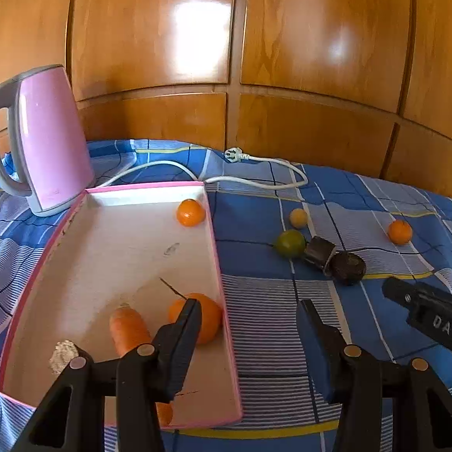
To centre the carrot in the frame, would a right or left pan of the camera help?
left
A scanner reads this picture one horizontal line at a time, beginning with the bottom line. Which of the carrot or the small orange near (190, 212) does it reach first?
the carrot
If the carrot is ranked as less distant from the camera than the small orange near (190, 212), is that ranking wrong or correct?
correct
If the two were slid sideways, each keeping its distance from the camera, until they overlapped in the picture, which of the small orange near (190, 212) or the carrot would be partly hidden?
the small orange
